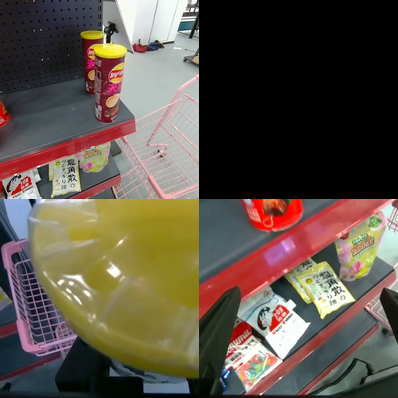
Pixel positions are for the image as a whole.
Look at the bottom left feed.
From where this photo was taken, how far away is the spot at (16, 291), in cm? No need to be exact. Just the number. 47
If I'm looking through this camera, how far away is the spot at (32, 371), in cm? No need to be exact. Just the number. 105
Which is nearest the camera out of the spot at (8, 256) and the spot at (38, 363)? spot at (8, 256)
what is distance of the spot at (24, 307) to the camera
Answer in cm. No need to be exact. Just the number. 49
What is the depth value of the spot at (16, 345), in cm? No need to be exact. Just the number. 103
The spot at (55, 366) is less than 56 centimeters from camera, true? nope
